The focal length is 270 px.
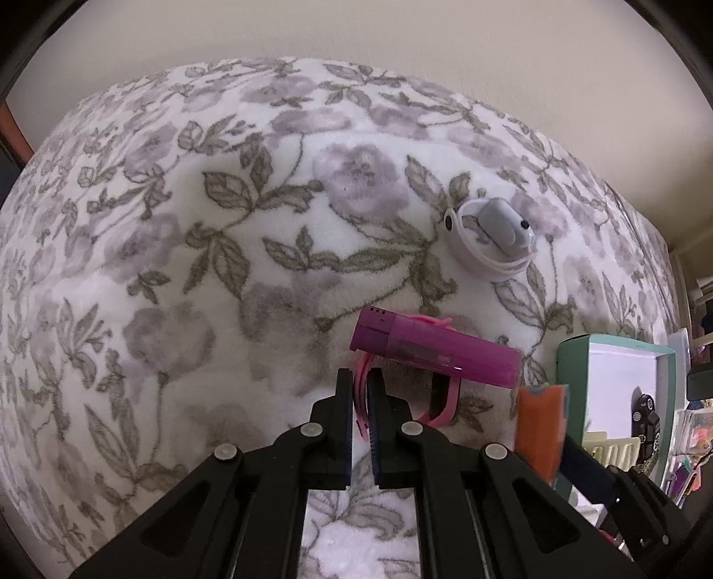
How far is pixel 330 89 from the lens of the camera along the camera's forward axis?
0.20 m

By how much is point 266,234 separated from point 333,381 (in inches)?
3.68

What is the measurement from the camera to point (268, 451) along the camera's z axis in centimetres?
7.4

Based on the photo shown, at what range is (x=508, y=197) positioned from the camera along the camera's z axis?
184 mm

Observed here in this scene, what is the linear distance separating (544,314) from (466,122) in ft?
0.64

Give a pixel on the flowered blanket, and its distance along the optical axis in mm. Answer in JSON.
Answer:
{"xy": [178, 249], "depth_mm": 146}

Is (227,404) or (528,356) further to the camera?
(528,356)

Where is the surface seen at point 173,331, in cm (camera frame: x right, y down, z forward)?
(-10.5, 1.5, 13.2)

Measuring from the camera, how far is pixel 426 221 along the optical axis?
0.552 feet

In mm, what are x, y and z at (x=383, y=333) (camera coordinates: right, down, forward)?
(11, 11, 108)

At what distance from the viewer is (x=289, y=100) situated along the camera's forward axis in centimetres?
19.5

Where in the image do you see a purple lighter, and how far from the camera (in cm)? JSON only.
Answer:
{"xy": [434, 352], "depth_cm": 10.8}

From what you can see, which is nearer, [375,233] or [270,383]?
[270,383]

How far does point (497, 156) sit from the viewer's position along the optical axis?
0.655 ft

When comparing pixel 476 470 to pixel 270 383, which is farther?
pixel 270 383

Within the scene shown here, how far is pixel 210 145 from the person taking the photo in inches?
6.80

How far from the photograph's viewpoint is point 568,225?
0.19m

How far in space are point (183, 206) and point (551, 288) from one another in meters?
0.27

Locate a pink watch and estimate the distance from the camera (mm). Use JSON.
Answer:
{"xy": [439, 398], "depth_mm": 120}

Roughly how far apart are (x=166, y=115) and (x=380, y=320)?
1.006 feet
